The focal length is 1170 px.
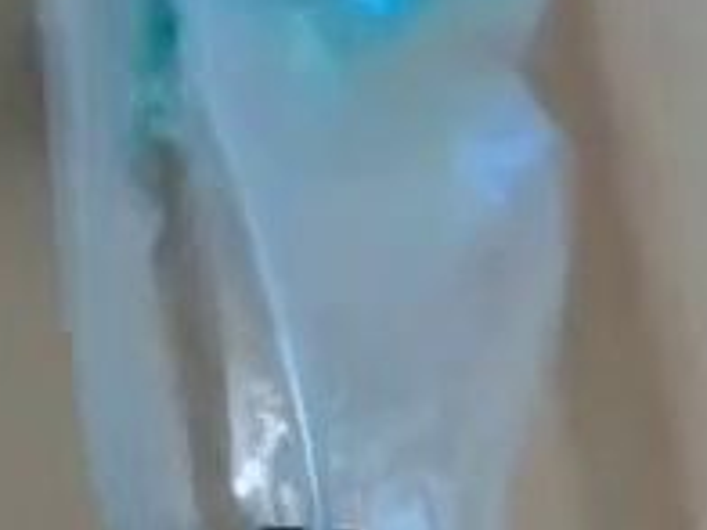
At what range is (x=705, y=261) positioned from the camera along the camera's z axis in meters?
0.291

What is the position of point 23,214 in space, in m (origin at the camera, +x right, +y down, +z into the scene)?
(-0.066, -0.010, 0.229)

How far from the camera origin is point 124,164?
9.34 inches

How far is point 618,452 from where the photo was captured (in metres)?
0.268

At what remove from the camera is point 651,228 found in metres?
0.287

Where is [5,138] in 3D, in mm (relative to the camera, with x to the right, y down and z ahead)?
(-70, -25, 231)

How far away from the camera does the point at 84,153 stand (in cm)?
23.7

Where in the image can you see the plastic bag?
[297,160]

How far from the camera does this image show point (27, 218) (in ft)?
0.752

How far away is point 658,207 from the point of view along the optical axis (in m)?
0.289

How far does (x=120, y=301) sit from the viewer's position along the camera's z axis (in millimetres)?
232
